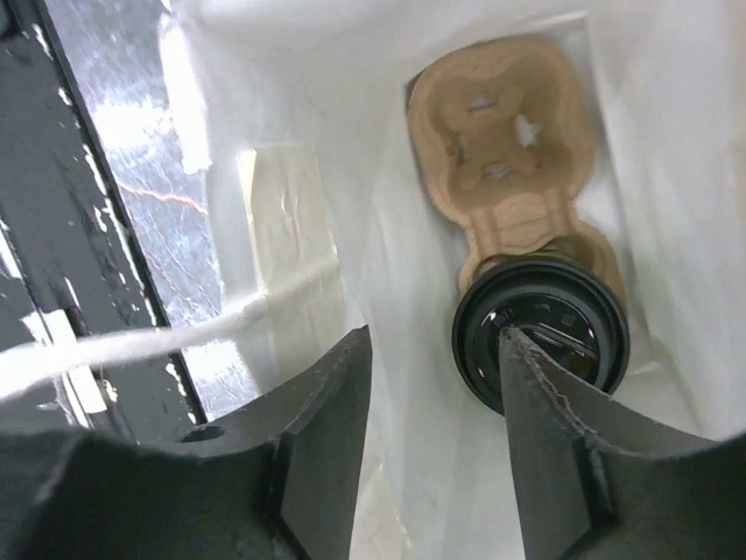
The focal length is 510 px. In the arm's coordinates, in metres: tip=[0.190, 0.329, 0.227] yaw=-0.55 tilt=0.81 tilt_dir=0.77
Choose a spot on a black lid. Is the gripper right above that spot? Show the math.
Black lid: at (575, 335)
Going straight down, the gripper lands at: (360, 273)
Gap right in the image ≈ 0.085 m
Gap up in the image ≈ -0.018 m
Image right, in the arm's axes = (cos(yaw), sin(yaw)) = (cos(-0.55), sin(-0.55)) = (0.853, -0.523)
Image up, in the arm's axes = (-sin(yaw), cos(yaw)) = (0.523, 0.853)
Move = gap right · image right + gap up · image up = 0.085 · (0.853, -0.523) + (-0.018) · (0.523, 0.853) = (0.063, -0.060) m
Goal = tip + move = (0.190, 0.329) + (0.063, -0.060) = (0.253, 0.269) m
Distance to move = √(0.063² + (-0.060)²) = 0.087 m
Lined up (within 0.02 m)? 0.087 ≥ 0.02, so no
